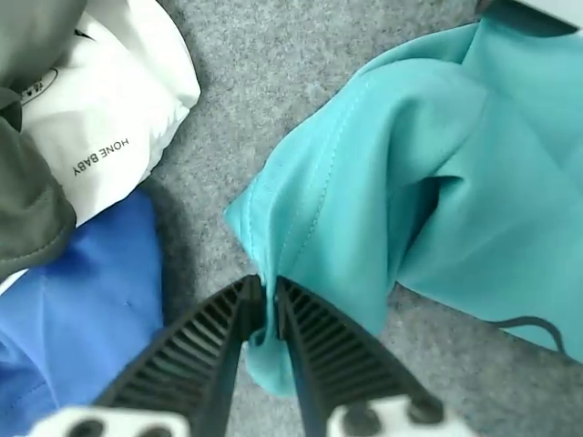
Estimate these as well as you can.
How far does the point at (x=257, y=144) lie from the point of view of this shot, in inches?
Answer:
7.5 in
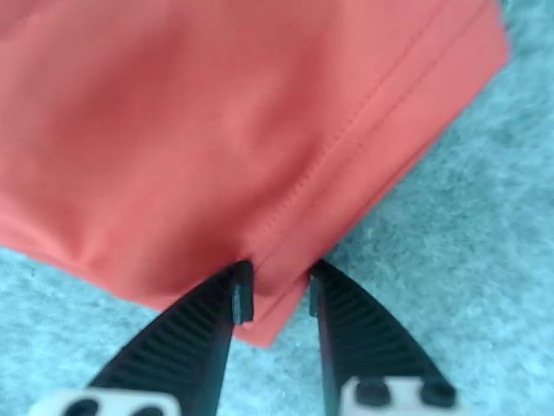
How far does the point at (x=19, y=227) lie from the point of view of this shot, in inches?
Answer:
4.3 in
